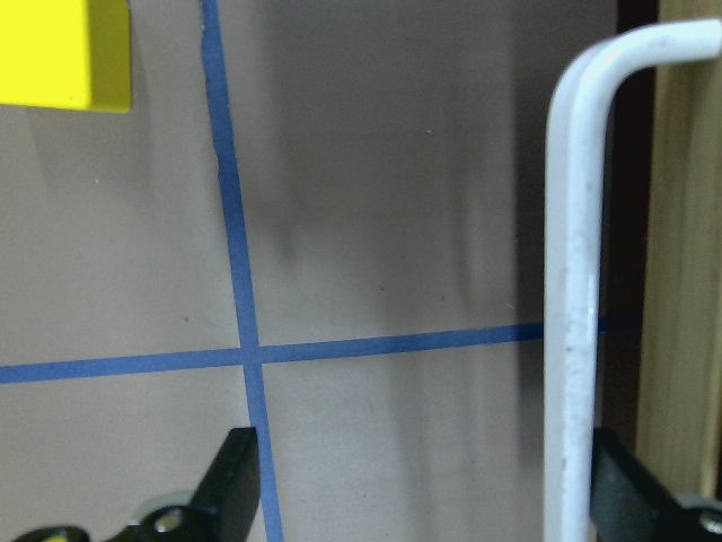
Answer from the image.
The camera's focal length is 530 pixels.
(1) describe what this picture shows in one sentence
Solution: A wrist-camera view of a dark gripper at a white bar handle beside a wooden piece, over a grey surface marked with crossing tape lines and with a yellow block in the top left corner.
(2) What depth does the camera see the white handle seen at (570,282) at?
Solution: About 13.0 centimeters.
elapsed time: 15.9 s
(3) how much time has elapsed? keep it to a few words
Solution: 15.9 s
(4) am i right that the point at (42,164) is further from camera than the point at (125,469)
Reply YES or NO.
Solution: NO.
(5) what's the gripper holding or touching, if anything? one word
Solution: Handle
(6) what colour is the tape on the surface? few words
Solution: Blue
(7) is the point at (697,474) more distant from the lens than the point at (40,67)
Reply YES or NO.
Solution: NO.
